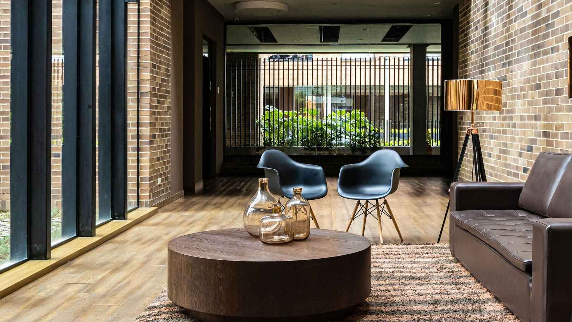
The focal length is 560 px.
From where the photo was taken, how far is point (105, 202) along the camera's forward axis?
5.59m

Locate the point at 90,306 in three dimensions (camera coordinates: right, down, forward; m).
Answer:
(-1.08, 0.80, 3.11)

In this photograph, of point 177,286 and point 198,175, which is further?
point 198,175

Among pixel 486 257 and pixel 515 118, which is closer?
pixel 486 257

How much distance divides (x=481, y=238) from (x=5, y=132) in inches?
121

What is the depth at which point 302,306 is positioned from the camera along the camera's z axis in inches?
105

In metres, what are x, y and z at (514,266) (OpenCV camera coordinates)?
(1.15, 0.53, 2.78)

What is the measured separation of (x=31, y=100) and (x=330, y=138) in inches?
341

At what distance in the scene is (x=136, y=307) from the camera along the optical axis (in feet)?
10.1

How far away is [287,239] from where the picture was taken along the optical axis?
3.00 metres

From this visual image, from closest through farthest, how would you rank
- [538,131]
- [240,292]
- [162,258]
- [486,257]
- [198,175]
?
[240,292], [486,257], [162,258], [538,131], [198,175]

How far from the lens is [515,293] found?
2786 mm

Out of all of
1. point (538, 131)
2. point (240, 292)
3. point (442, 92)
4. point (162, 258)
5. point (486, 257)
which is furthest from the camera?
point (442, 92)

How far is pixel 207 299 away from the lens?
2706 mm

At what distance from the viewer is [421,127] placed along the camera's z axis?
41.1 feet

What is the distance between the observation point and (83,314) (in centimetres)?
298

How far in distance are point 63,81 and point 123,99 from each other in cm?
109

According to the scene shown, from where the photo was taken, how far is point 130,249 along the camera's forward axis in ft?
15.0

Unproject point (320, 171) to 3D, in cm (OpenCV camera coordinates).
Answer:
(34, 10, 540)

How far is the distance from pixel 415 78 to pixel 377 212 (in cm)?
824

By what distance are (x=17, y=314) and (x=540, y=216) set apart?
3.24 meters

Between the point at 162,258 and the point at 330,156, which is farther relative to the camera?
the point at 330,156

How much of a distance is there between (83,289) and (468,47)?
6.09 meters
